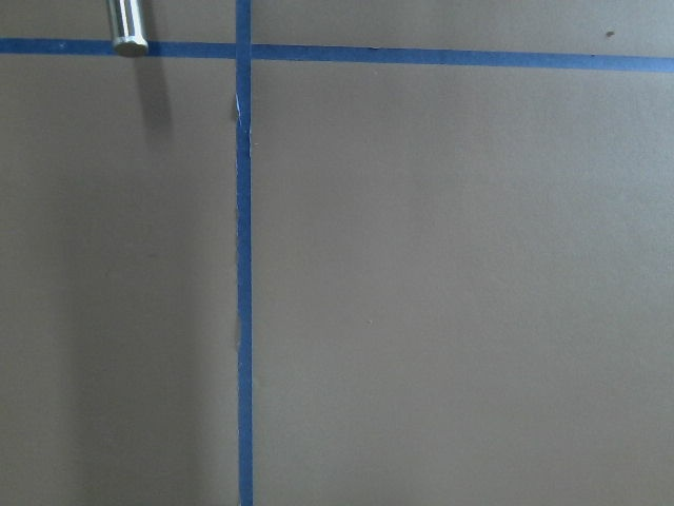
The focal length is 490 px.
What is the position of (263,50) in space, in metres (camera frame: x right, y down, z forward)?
(-0.050, -0.136, 0.328)

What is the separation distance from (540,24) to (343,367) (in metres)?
0.279

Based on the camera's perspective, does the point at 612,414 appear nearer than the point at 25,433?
No

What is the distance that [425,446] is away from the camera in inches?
14.11

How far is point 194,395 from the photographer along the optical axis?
0.343 m

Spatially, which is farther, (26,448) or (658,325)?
(658,325)

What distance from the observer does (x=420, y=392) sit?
35.5 centimetres

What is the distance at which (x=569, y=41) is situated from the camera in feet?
1.127

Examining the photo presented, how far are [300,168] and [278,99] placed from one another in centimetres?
4.8

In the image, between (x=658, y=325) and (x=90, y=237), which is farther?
(x=658, y=325)

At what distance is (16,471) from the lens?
33.7 cm

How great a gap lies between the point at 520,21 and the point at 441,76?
0.223 feet

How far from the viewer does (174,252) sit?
334mm

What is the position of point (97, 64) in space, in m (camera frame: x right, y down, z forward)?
(-0.159, -0.123, 0.321)

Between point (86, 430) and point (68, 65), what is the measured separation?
0.248 metres

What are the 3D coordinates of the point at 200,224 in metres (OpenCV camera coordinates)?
(-0.094, -0.019, 0.334)

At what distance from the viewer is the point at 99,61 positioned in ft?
1.052

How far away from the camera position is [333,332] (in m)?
0.347

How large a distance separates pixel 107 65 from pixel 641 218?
39.0 cm

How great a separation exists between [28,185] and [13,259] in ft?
0.169

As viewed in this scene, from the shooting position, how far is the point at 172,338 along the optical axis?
338 millimetres
